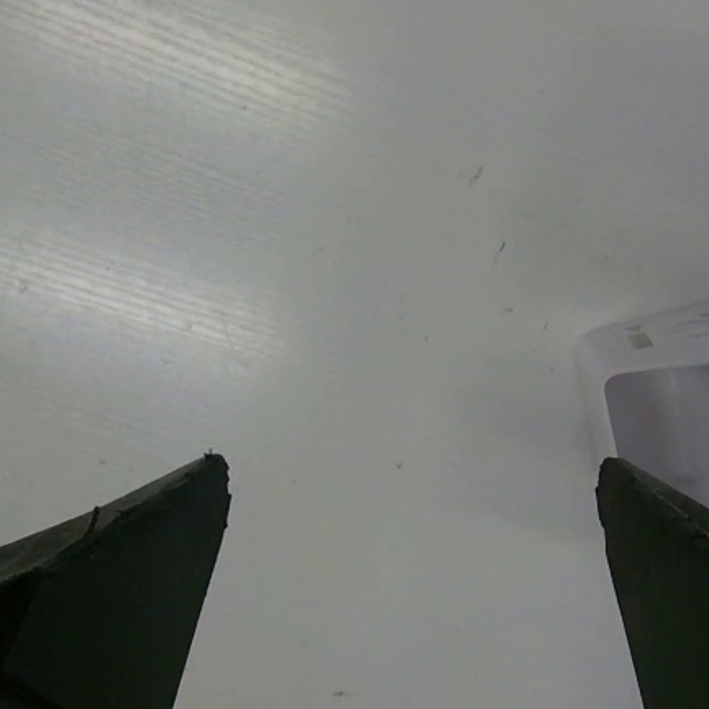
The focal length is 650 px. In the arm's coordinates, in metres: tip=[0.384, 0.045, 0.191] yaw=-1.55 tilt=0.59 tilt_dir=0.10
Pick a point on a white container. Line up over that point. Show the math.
White container: at (688, 419)
Where the gripper would land: (444, 327)
Gap right in the picture ≈ 0.122 m
Gap up in the picture ≈ -0.043 m
Picture right, in the arm's axes = (cos(yaw), sin(yaw)) = (cos(-1.55), sin(-1.55)) = (0.021, -1.000)
Picture up, in the arm's axes = (-sin(yaw), cos(yaw)) = (1.000, 0.021)
Move = gap right × picture right + gap up × picture up = 0.122 × (0.021, -1.000) + (-0.043) × (1.000, 0.021) = (-0.040, -0.123) m
New position = tip + move = (0.384, 0.045) + (-0.040, -0.123) = (0.344, -0.078) m
Distance to move = √((-0.040)² + (-0.123)²) = 0.129 m
Lined up before the move (within 0.02 m)? 0.129 ≥ 0.02, so no
